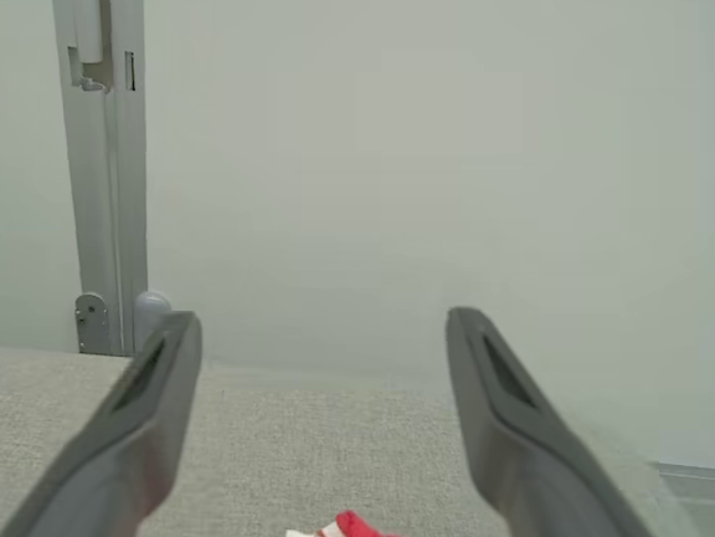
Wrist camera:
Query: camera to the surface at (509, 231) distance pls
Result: About 67.1 cm
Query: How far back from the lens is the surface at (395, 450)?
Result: About 37.9 cm
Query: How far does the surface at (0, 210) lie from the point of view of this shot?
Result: About 60.8 cm
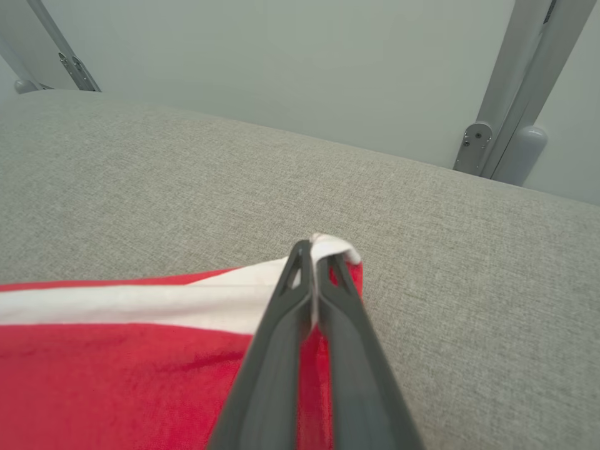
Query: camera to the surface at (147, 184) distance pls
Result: About 22.8 cm
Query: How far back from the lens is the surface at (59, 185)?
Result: About 23.9 cm
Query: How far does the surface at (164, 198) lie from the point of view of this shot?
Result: About 21.6 cm
